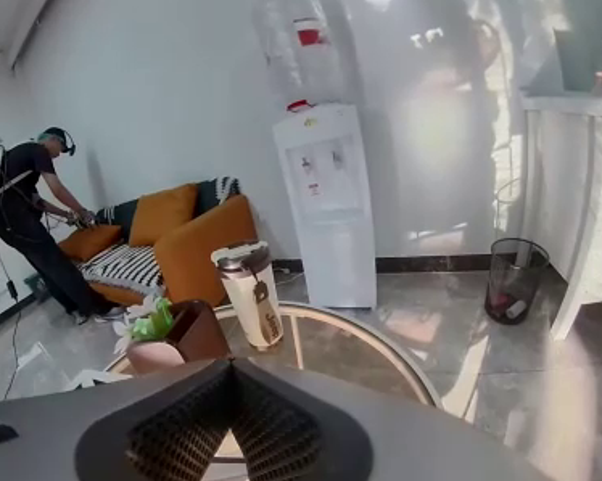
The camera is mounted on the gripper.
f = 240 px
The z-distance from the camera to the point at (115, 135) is 133.5 centimetres.
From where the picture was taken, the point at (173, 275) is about 83.2 centimetres away.
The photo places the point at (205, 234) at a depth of 99.5 centimetres.
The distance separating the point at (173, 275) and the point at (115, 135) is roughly 133.5 centimetres.
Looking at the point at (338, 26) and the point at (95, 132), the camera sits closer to the point at (338, 26).
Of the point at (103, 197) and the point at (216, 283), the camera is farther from the point at (103, 197).
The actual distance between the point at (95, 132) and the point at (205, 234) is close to 146.0 centimetres.
